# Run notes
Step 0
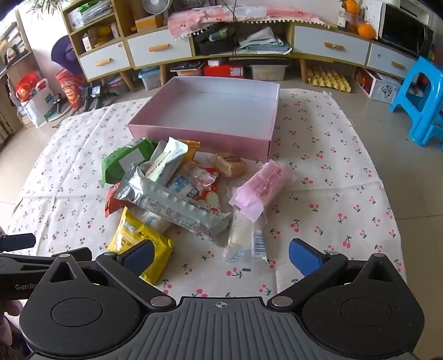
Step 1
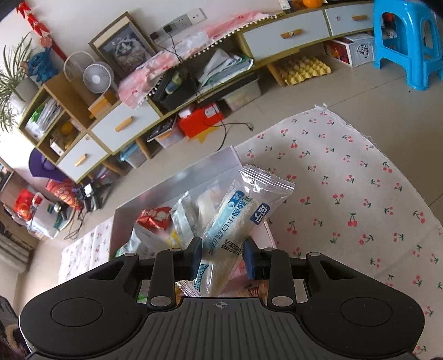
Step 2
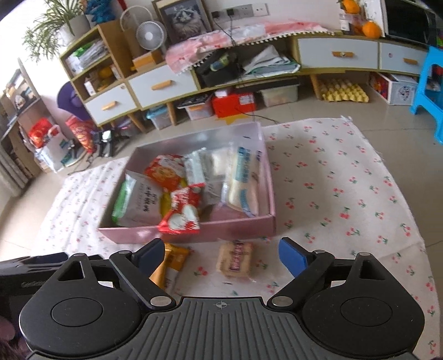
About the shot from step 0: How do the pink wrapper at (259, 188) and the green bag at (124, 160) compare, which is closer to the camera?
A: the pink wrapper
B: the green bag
A: the pink wrapper
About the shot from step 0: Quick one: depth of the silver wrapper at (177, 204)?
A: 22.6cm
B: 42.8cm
A: 22.6cm
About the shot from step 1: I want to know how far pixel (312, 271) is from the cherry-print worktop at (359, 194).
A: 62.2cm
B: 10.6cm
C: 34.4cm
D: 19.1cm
D: 19.1cm
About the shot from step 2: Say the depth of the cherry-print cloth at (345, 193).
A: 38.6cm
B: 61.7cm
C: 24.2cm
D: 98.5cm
C: 24.2cm
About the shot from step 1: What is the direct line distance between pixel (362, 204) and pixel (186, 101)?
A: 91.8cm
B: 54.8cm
A: 91.8cm
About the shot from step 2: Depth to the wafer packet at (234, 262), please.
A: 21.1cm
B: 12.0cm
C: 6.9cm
A: 21.1cm
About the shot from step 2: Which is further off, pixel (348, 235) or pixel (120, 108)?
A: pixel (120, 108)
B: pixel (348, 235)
A: pixel (120, 108)
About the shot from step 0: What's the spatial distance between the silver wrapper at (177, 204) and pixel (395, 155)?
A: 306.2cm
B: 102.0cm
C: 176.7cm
B: 102.0cm
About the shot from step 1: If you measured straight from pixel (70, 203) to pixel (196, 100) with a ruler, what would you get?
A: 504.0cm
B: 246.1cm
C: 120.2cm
C: 120.2cm
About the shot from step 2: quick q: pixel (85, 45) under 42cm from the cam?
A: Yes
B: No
B: No
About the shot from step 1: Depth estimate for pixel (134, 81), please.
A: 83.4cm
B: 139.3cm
A: 83.4cm
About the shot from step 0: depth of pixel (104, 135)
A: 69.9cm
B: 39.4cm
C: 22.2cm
B: 39.4cm
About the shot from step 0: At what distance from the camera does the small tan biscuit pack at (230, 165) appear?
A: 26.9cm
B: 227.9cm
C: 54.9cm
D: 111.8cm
A: 26.9cm
